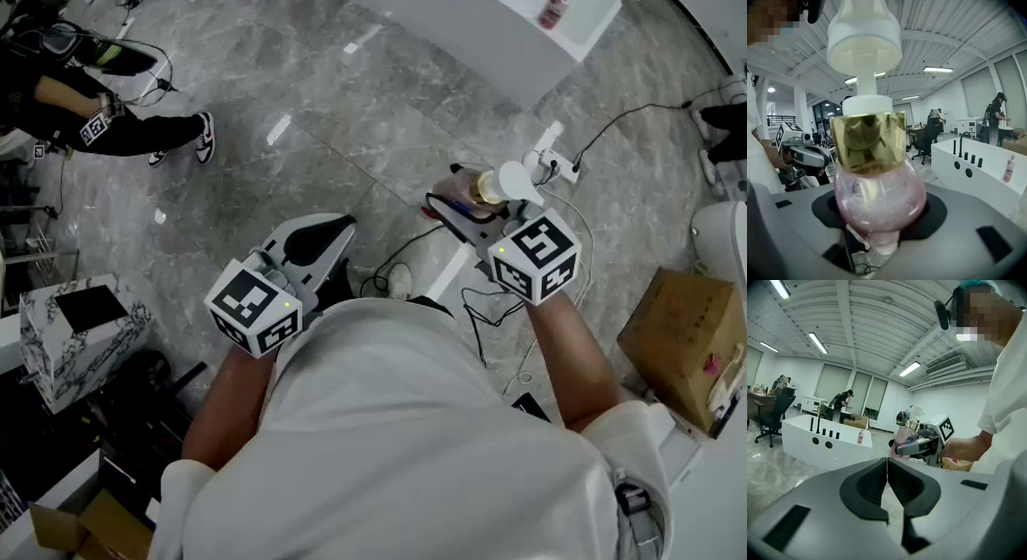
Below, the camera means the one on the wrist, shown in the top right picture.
Q: Where along the depth axis is the spot at (936, 134), counting from the camera? In metres, please.
A: 1.74m
Q: what is distance between the spot at (813, 127) and the spot at (927, 159)
In metres, please.
A: 9.87m
Q: Guess how far the spot at (942, 90) is from the lens. In metres, please.
A: 3.96m
Q: What distance is the spot at (813, 127) from the camera at? In metres, please.
A: 6.56m
Q: Compute the depth of the spot at (827, 121) in camera coordinates. In metres, please.
A: 6.76m
